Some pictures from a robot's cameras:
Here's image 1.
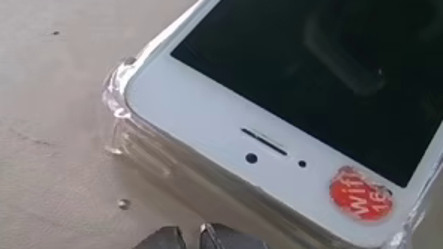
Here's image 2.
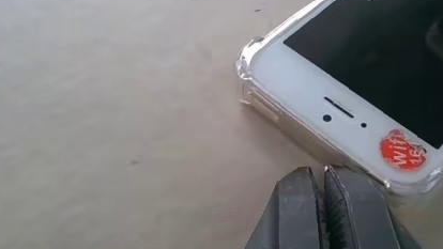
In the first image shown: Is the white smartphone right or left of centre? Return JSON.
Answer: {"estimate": "right"}
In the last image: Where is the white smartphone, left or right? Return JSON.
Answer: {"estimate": "right"}
